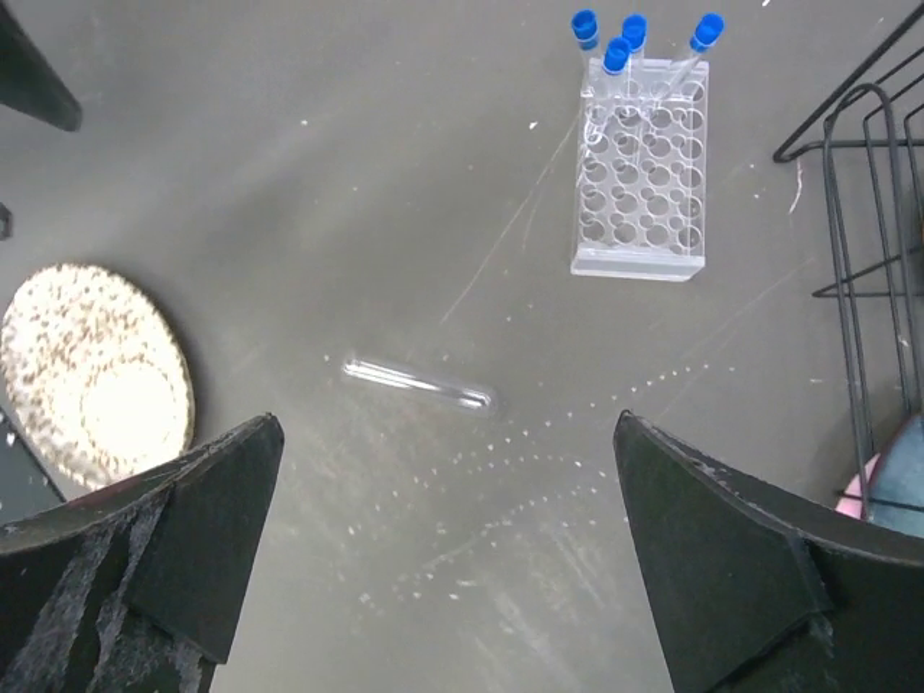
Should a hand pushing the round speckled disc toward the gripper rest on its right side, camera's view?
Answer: No.
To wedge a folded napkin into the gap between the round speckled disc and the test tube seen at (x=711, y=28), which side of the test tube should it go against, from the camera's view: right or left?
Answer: Left.
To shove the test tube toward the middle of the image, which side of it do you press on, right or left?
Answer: Right.
